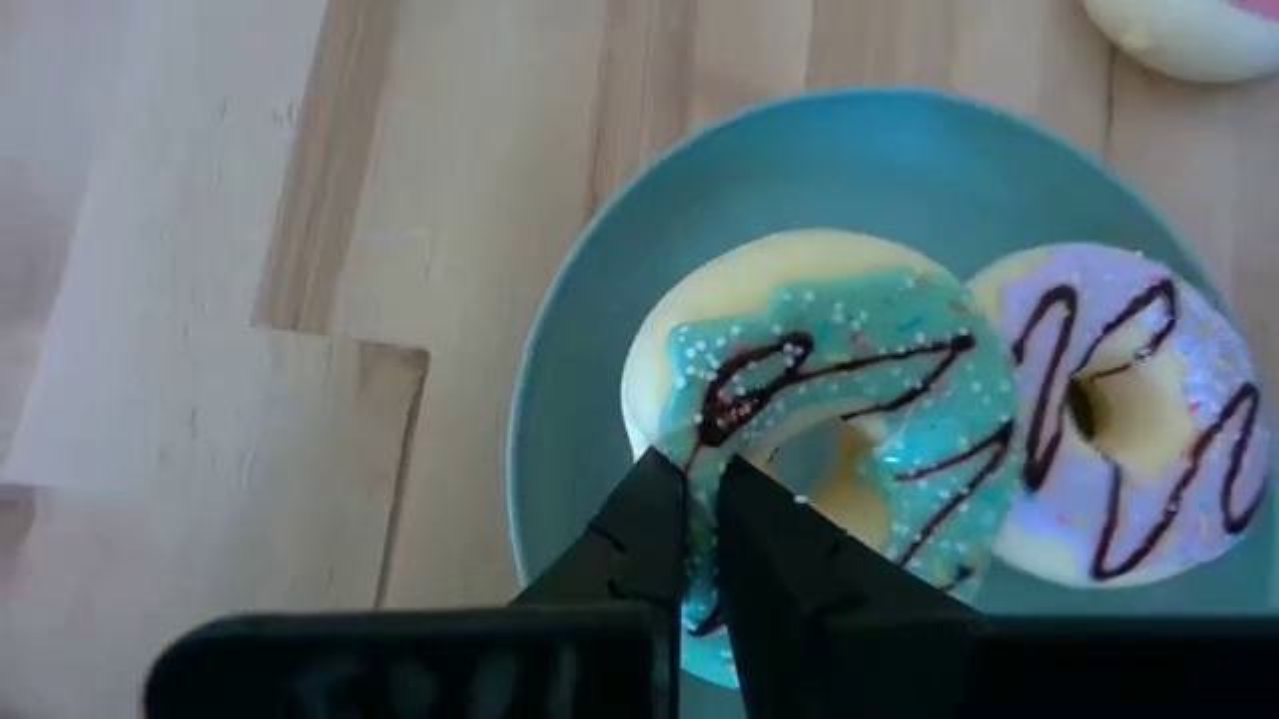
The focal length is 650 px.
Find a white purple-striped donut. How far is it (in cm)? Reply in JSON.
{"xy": [1134, 508], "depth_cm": 13.7}
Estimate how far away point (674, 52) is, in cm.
17.8
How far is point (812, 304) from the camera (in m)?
0.101
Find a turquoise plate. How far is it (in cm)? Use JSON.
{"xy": [912, 166], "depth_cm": 17.3}
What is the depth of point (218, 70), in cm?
16.4
